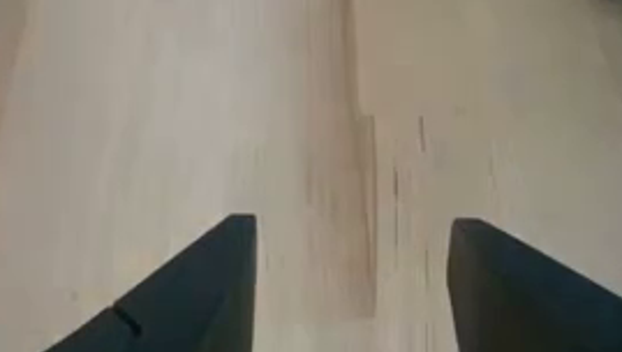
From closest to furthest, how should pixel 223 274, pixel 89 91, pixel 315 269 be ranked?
pixel 223 274 < pixel 315 269 < pixel 89 91

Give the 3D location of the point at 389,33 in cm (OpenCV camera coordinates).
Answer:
(2.9, -5.3, 27.8)

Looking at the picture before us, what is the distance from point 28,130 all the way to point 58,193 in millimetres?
28

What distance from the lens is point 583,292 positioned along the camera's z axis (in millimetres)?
81

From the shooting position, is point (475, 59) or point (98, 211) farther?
point (475, 59)

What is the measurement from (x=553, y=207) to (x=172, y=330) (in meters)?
0.20

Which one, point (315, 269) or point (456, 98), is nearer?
point (315, 269)

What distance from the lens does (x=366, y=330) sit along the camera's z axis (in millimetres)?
222

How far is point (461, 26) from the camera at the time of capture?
0.921 feet

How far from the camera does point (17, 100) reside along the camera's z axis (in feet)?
0.85

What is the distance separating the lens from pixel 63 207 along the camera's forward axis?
0.24 meters

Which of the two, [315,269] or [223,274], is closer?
[223,274]

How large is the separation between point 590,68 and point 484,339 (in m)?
0.20

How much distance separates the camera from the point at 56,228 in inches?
9.26

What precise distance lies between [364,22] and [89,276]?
135mm

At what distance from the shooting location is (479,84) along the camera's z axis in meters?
0.27

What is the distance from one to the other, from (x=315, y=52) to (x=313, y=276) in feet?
0.28

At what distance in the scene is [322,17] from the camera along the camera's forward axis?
281 mm

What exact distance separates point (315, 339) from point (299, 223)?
0.04m

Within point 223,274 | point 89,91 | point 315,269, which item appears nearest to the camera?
point 223,274

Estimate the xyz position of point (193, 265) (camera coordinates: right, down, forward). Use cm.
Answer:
(-1.3, 1.0, 8.6)

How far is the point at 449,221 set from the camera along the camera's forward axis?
0.788 feet

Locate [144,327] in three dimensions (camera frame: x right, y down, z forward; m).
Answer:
(-0.015, 0.014, 0.071)
